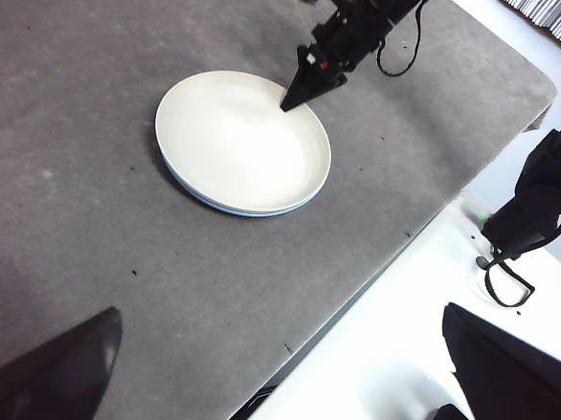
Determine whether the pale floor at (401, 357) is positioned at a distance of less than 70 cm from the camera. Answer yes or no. yes
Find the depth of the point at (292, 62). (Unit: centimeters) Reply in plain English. The camera is separated from the point at (292, 62) by 66.4 cm.
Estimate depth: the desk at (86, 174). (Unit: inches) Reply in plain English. From where the picture was taken, the desk at (86, 174) is about 17.6 in away.
